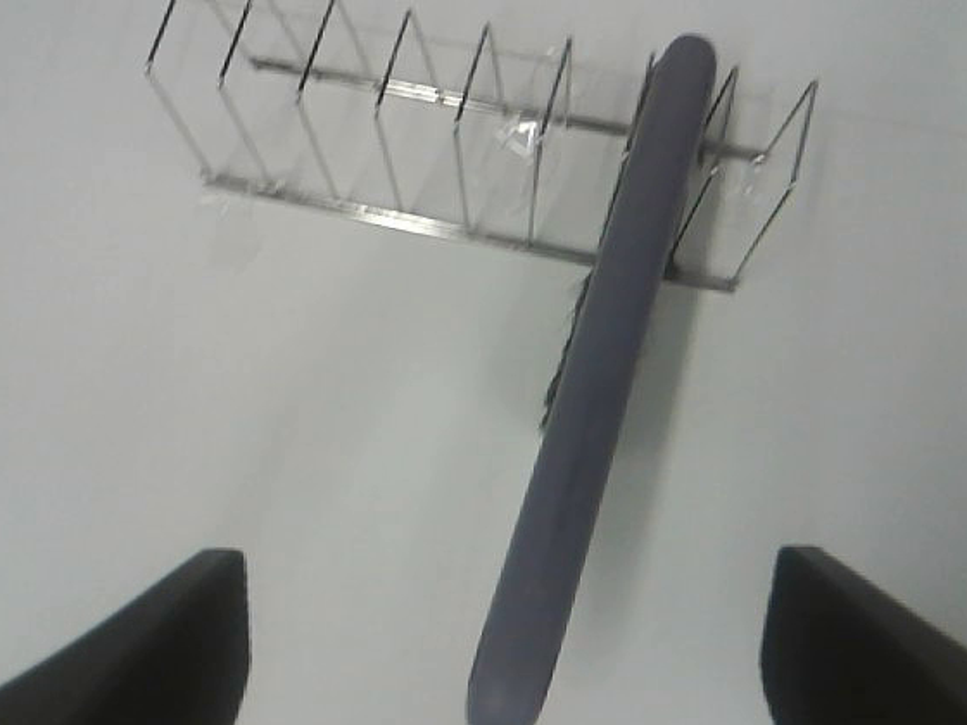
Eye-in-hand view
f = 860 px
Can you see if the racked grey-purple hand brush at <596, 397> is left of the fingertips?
no
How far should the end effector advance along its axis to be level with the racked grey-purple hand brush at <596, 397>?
20.9 centimeters
